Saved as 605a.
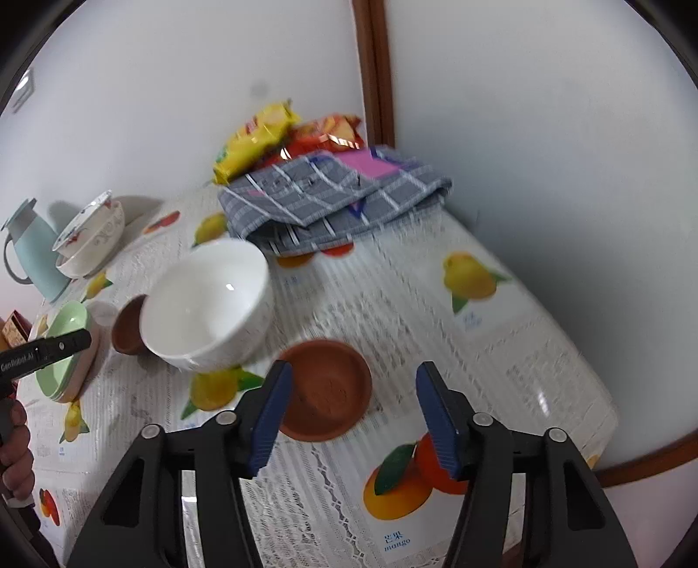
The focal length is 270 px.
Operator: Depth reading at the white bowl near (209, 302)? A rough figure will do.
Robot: ~23 cm
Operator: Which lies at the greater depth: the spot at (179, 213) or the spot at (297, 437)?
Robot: The spot at (179, 213)
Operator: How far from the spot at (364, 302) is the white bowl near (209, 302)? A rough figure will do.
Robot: ~15 cm
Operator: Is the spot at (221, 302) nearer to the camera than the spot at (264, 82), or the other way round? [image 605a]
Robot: The spot at (221, 302)
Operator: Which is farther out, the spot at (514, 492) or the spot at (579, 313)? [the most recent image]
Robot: The spot at (579, 313)
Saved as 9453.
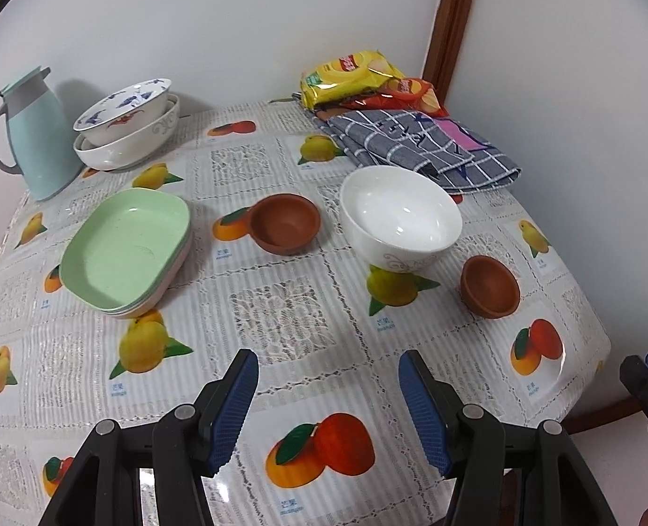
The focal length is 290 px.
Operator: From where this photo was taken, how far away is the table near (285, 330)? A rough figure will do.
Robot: ~24 cm
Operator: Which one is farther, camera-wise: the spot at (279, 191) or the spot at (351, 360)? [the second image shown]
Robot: The spot at (279, 191)
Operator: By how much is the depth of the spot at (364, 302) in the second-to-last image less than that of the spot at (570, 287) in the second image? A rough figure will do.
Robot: 5 cm
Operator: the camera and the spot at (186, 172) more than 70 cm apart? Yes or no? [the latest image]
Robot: No
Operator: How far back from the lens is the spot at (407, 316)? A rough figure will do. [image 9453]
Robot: ~25 cm
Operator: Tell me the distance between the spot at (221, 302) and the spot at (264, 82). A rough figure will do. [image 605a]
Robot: ~48 cm
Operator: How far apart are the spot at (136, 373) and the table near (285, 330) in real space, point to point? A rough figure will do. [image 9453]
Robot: ~14 cm
